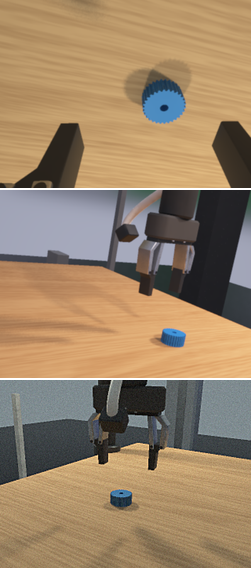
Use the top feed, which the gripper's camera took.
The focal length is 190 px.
- fingertip-to-gear at 161,96 distance: 0.07 m
